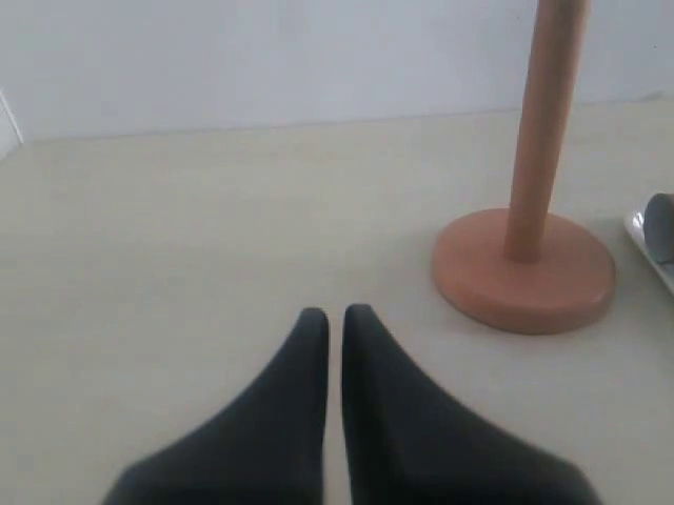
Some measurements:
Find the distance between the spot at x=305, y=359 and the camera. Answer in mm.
90 mm

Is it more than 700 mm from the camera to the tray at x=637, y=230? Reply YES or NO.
NO

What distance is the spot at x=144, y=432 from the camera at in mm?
305 mm

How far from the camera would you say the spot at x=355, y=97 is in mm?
651 mm

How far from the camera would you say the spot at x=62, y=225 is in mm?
506 mm

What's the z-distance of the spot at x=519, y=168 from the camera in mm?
342 mm

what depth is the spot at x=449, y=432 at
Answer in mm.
66 mm

